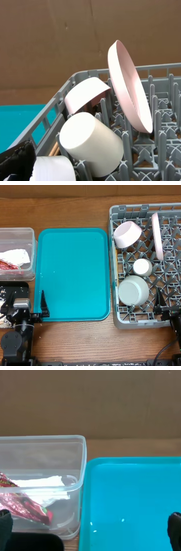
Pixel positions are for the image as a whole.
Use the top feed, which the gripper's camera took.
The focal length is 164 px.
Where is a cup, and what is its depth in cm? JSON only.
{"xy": [91, 143], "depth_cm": 21.1}
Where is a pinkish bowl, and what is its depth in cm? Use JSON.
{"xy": [86, 93], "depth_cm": 34.7}
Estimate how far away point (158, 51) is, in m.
0.571
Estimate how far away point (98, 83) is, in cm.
36.5
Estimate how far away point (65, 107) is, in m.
0.397
